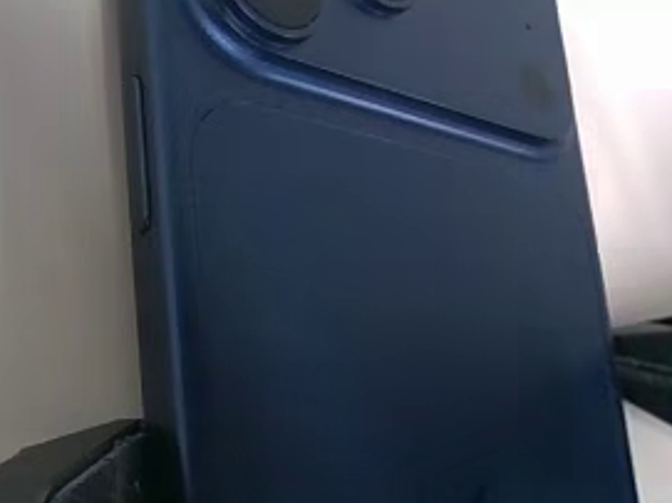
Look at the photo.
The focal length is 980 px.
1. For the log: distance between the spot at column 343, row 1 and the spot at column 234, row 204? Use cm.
3.4 cm or so.
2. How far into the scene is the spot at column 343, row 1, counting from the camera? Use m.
The camera is 0.124 m from the spot at column 343, row 1.
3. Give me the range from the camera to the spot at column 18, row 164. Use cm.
Somewhere near 10.4 cm.
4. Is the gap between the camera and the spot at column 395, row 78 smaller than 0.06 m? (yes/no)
No
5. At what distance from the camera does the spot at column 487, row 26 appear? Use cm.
Its depth is about 14.3 cm.
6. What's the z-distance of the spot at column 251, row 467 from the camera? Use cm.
Looks like 9.5 cm.
